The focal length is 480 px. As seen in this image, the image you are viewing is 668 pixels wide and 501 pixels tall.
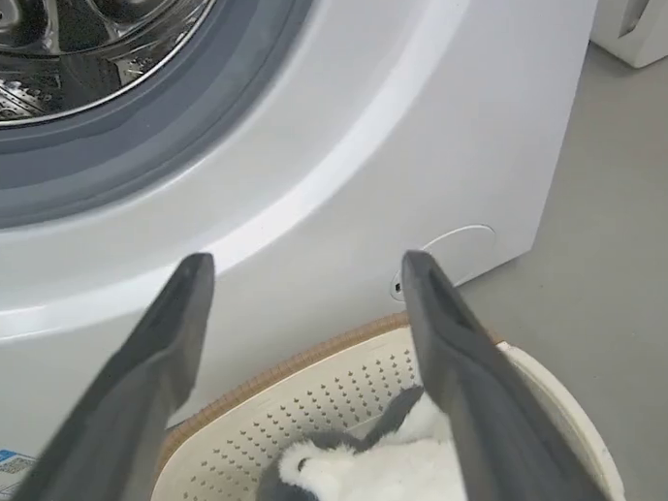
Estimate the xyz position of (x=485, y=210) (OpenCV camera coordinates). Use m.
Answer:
(0.131, -0.034, 0.417)

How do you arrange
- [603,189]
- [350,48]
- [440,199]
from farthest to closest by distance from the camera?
[603,189] > [440,199] > [350,48]

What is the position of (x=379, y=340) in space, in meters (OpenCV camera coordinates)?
(0.035, 0.073, 0.384)

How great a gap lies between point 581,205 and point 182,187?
18.76 inches

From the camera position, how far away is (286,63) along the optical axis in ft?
0.844

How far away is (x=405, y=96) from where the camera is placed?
11.24 inches

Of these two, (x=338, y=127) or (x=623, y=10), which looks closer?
(x=338, y=127)

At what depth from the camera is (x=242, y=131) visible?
28.0cm

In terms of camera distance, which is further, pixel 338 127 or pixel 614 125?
pixel 614 125

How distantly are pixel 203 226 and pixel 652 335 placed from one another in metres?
0.445

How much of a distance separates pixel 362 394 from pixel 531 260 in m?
0.253

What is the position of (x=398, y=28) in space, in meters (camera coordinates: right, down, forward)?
(0.036, -0.127, 0.267)

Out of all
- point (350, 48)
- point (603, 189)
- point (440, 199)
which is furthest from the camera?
point (603, 189)

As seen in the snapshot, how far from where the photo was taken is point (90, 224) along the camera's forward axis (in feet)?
0.940

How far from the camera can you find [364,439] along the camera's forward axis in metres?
0.425

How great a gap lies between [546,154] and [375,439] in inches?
11.17

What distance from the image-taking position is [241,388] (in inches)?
14.43

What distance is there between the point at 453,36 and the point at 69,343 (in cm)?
32.2

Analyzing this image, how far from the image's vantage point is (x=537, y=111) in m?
0.342

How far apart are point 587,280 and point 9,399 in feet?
1.817

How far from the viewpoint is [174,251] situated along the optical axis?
326 mm

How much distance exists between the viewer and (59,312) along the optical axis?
312 mm

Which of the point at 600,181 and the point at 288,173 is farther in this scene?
the point at 600,181
